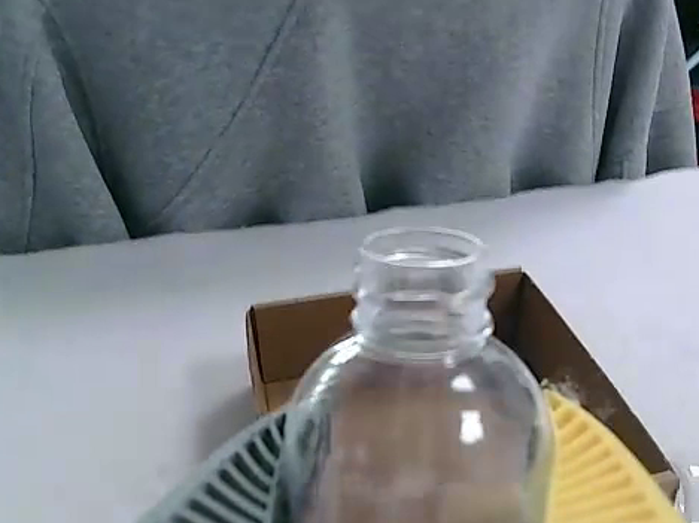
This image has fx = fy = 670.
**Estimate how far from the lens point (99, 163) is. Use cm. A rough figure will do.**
49 centimeters

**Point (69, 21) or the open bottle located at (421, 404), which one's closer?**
the open bottle located at (421, 404)

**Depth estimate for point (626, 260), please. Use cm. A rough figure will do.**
43 centimeters

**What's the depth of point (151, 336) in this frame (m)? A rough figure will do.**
0.41 meters

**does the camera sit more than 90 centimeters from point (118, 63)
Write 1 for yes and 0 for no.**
0

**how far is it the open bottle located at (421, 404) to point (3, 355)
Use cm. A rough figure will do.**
38 centimeters

